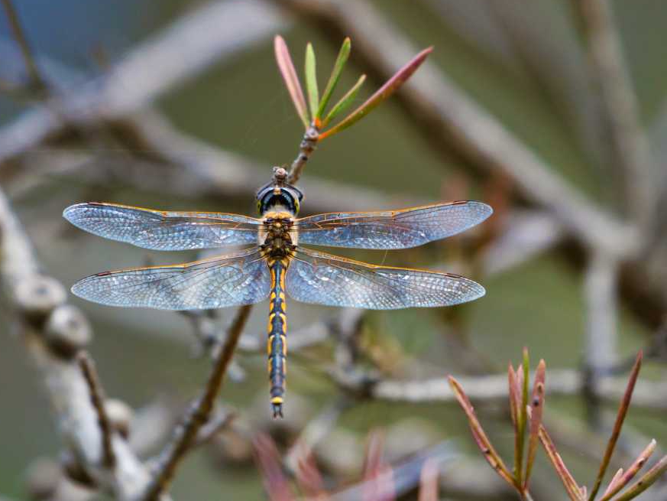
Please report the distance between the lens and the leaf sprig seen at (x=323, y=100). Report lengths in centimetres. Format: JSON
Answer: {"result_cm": 16.8}
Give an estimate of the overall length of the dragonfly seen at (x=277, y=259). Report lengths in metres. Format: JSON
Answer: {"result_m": 0.078}
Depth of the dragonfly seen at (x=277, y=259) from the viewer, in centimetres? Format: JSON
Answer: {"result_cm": 22.1}
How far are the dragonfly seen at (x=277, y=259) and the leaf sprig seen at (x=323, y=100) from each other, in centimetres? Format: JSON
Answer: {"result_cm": 5.8}
